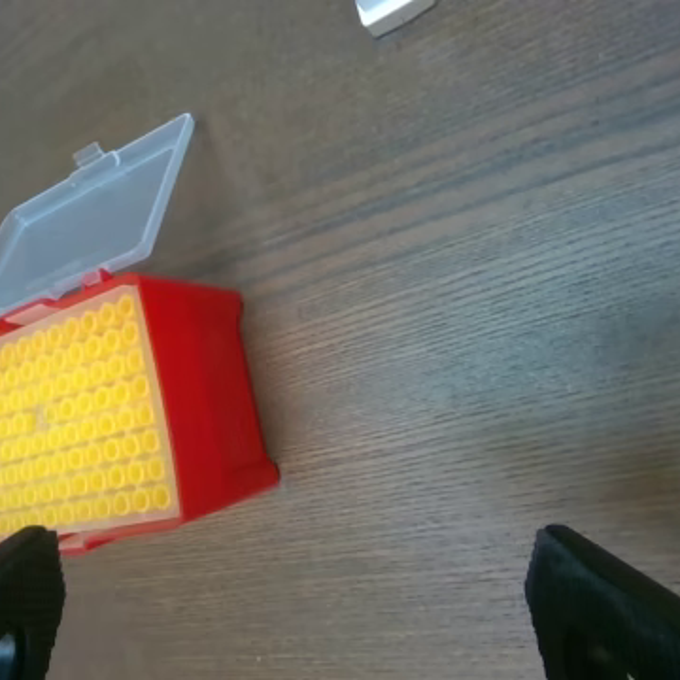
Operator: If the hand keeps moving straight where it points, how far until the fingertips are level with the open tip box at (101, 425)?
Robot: 10.0 cm from the fingertips.
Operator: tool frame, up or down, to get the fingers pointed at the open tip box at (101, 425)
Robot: Move the gripper down.
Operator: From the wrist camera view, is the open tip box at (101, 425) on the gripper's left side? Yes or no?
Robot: yes
